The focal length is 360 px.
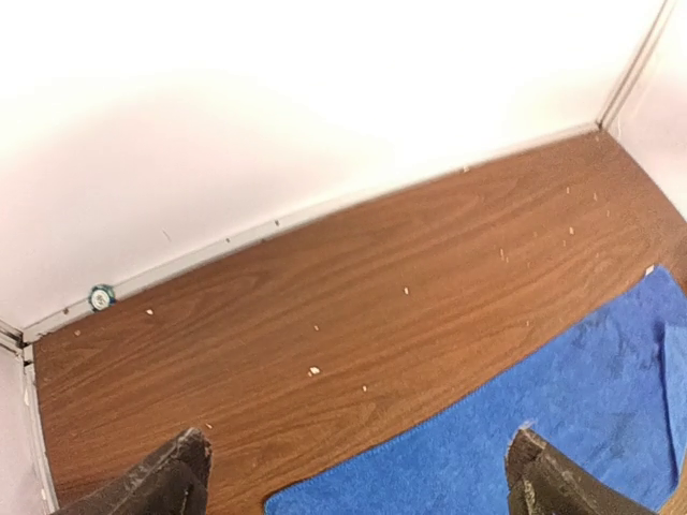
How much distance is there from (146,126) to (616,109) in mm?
859

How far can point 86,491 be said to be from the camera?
0.903 ft

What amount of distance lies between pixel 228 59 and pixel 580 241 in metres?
0.505

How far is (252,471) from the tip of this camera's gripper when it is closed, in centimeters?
28.2

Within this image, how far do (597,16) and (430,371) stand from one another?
1.912ft

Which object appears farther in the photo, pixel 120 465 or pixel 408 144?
pixel 408 144

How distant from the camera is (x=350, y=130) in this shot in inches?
15.89

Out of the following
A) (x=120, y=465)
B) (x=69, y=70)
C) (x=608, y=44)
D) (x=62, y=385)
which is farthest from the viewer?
(x=608, y=44)

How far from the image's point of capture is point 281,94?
1.060ft

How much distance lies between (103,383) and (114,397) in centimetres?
2.4

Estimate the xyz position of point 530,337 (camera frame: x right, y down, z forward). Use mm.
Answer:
(211, 82, 388)

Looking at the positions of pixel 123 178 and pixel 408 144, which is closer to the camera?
pixel 123 178

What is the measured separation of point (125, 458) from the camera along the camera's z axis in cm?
30.3

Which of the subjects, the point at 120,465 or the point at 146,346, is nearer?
the point at 120,465

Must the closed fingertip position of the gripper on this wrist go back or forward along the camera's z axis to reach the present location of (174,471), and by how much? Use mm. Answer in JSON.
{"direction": "back", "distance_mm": 19}

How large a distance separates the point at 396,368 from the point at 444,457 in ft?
0.354

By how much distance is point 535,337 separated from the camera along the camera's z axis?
0.388m

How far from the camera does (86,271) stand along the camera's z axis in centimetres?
37.2

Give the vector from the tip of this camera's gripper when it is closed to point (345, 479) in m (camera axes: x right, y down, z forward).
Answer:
(-0.008, 0.152, 0.218)

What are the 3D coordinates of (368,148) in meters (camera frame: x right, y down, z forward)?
(0.020, -0.152, 0.442)

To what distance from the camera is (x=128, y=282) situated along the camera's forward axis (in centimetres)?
41.5

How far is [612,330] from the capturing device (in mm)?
392

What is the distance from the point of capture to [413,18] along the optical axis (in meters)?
0.305

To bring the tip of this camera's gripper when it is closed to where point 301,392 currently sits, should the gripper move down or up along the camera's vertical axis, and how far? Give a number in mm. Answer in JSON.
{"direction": "down", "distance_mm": 74}

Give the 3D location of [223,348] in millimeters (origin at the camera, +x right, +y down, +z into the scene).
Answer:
(-141, 87, 373)

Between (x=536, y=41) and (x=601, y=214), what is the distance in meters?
0.291

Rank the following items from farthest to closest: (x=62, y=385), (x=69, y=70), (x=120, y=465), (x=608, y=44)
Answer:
(x=608, y=44), (x=62, y=385), (x=120, y=465), (x=69, y=70)
